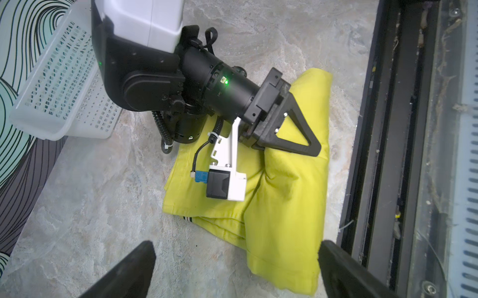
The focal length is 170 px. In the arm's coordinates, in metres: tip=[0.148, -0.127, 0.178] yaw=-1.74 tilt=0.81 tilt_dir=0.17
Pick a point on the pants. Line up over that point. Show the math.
Pants: at (284, 219)
Where the gripper would land: (268, 223)
Offset right in the image ~ 0.019 m
Offset up in the image ~ 0.005 m
Image right, in the arm's axes = (cos(yaw), sin(yaw)) = (cos(-1.74), sin(-1.74)) = (-0.168, -0.986)
Image up, in the arm's axes = (-sin(yaw), cos(yaw)) = (0.986, -0.168)
Move = offset right * image right + offset up * image up = 0.019 * (-0.168, -0.986) + 0.005 * (0.986, -0.168) = (0.002, -0.020) m
New position = tip + move = (0.148, -0.127) + (0.002, -0.020) = (0.150, -0.147) m
Distance to move = sqrt(0.002**2 + (-0.020)**2) = 0.02010 m
Lined up to begin with (within 0.02 m)? 0.02010 >= 0.02, so no
